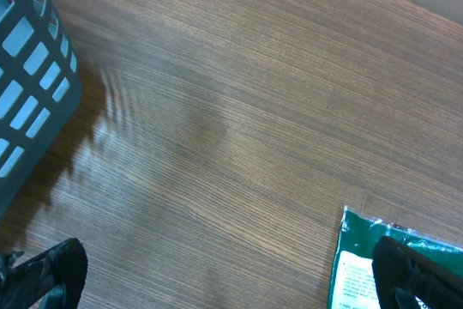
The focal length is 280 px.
Lining my fingers up with the green packet takes a sideways move of 4.4 in right.
Lining the jaws up with the basket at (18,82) requires a translation of 5.6 in left and 1.3 in up.
The up/down move of the end effector in its own frame that lines it up with the green packet is 6.2 in down.
The axial distance from the jaws to the green packet is 4.0 in.
